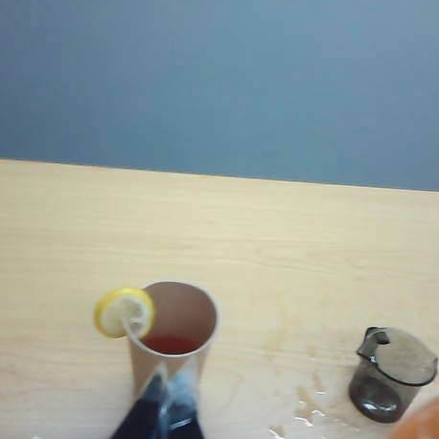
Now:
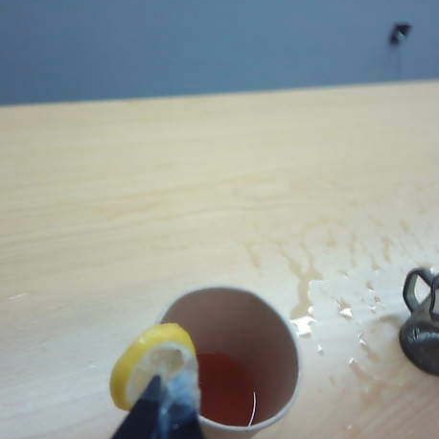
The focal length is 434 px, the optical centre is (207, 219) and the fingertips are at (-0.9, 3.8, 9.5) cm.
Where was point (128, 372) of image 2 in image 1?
[104, 305]
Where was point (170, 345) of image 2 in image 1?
[134, 300]
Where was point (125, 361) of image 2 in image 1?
[103, 299]
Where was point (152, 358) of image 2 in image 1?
[121, 304]
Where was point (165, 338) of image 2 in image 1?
[132, 294]
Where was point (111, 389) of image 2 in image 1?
[94, 315]
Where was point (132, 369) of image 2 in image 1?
[107, 305]
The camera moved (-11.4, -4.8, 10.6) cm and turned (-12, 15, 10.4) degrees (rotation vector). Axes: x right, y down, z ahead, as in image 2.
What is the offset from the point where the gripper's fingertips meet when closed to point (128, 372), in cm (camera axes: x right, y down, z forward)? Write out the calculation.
Same point in image 1: (104, 305)
Lens distortion: small
Corrected for the turn = (104, 305) rotated by (12, -15, -10.4) degrees = (-12, 246)
Disparity in x = -12 − 128 = -140 px
Pixels from centre = -12 − 207 = -219 px
Depth = (focal length × move right − pixels from centre × move ahead) ÷ disparity = (434 × (-11.4) − (-219) × 10.6) ÷ (-140) = (-4947.6 − (-2321.4)) ÷ (-140) = -2626.2 ÷ (-140) = 18.8 cm
Right of the camera = (x − centre x) × depth ÷ focal length = (128 − 207) × 18.8 ÷ 434 = -3.4 cm
Down from the camera = (y − centre y) × depth ÷ focal length = (372 − 219) × 18.8 ÷ 434 = 6.6 cm
From the fingertips = (right, down, depth) − fingertips = (-3.4, 6.6, 18.8) − (-0.9, 3.8, 9.5) = (-2.5, 2.8, 9.3) cm
Between the fingers? no
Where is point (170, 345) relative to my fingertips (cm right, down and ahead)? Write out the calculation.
Same point in image 1: (134, 300)
Lens distortion: small
Corrected for the turn = (134, 300) rotated by (12, -15, -10.4) degrees = (21, 234)
Disparity in x = 21 − 170 = -149 px
Pixels from centre = 21 − 207 = -186 px
Depth = (focal length × move right − pixels from centre × move ahead) ÷ disparity = (434 × (-11.4) − (-186) × 10.6) ÷ (-149) = (-4947.6 − (-1971.6)) ÷ (-149) = -2976 ÷ (-149) = 20.0 cm
Right of the camera = (x − centre x) × depth ÷ focal length = (170 − 207) × 20.0 ÷ 434 = -1.7 cm
Down from the camera = (y − centre y) × depth ÷ focal length = (345 − 219) × 20.0 ÷ 434 = 5.8 cm
From the fingertips = (right, down, depth) − fingertips = (-1.7, 5.8, 20.0) − (-0.9, 3.8, 9.5) = (-0.8, 2.0, 10.5) cm
Between the fingers? no
